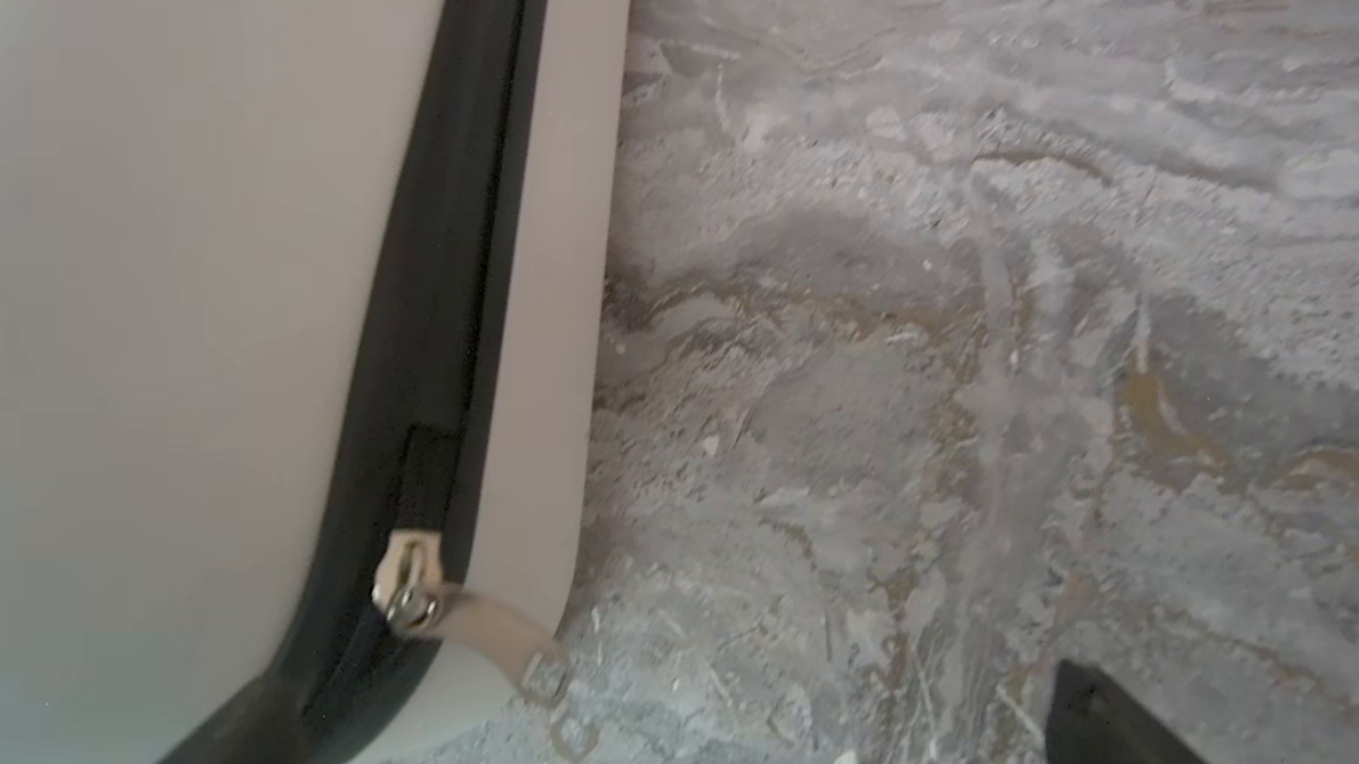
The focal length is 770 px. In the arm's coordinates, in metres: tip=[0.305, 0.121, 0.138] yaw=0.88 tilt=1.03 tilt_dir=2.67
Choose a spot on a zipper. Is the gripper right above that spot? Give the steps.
Zipper: at (430, 609)
Spot straight below the gripper: (814, 733)
Gap right in the image ≈ -0.048 m
Gap up in the image ≈ 0.017 m
Image right, in the arm's axes = (cos(yaw), sin(yaw)) = (cos(0.88), sin(0.88)) = (0.637, 0.771)
Image up, in the arm's axes = (-sin(yaw), cos(yaw)) = (-0.771, 0.637)
Move = gap right × image right + gap up × image up = -0.048 × (0.637, 0.771) + 0.017 × (-0.771, 0.637) = (-0.044, -0.026) m
Goal = tip + move = (0.305, 0.121) + (-0.044, -0.026) = (0.261, 0.095) m
Distance to move = √((-0.044)² + (-0.026)²) = 0.051 m
Lined up (within 0.02 m)? 0.051 ≥ 0.02, so no
